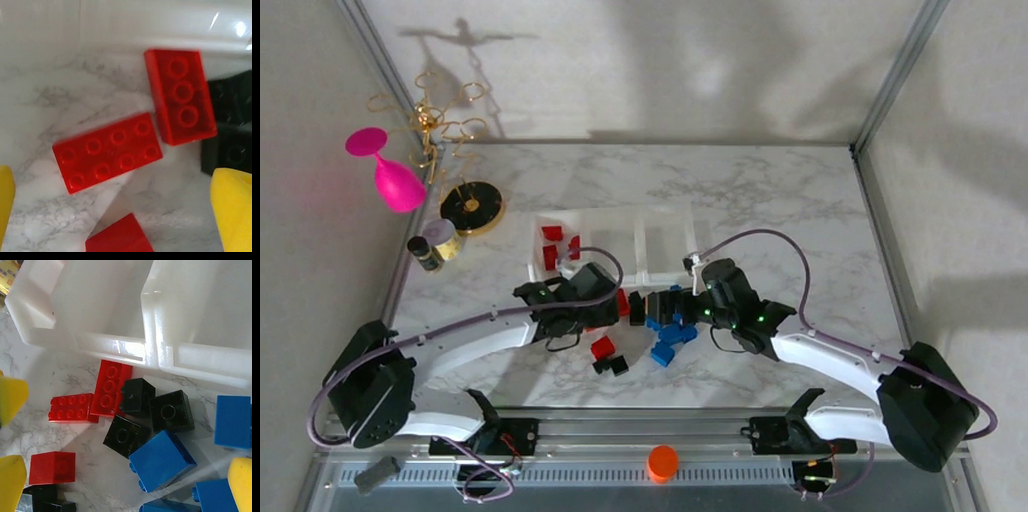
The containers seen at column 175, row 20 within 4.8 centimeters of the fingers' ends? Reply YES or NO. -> NO
